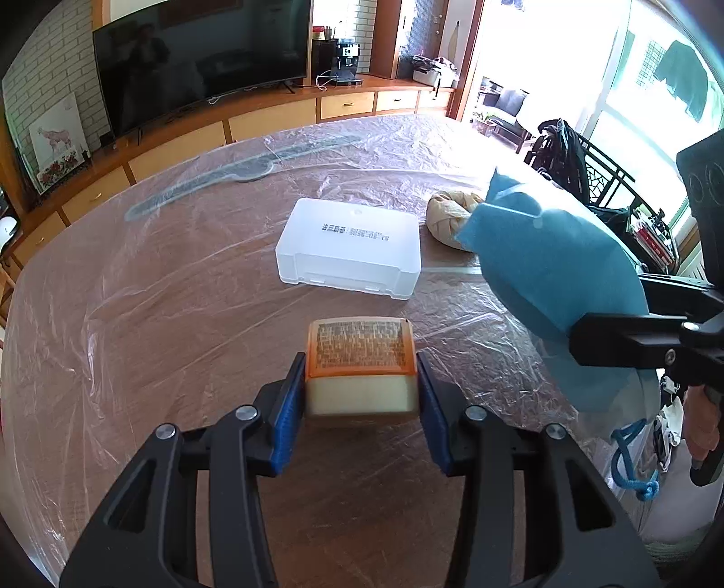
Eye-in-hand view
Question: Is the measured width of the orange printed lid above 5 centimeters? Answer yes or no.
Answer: No.

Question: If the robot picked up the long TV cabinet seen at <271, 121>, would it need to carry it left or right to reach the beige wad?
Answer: Right.

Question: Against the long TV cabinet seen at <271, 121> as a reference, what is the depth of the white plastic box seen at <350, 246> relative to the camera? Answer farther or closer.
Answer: Closer.

